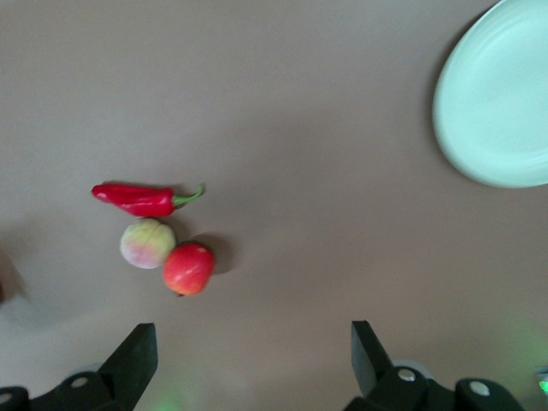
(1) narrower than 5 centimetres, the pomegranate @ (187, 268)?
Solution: no
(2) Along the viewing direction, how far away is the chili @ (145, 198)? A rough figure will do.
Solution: 48 centimetres
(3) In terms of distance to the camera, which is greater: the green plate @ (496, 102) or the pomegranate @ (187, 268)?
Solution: the pomegranate
